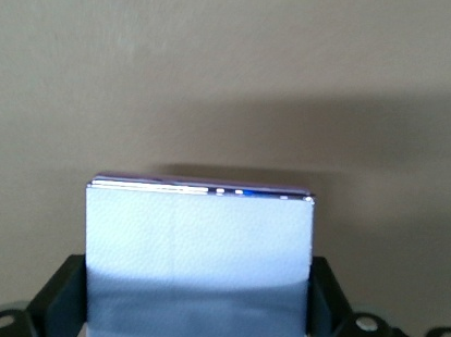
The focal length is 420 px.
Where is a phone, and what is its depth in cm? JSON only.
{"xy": [198, 263], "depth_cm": 13.3}
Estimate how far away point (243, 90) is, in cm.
17.4
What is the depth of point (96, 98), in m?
0.179
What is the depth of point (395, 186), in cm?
17.4
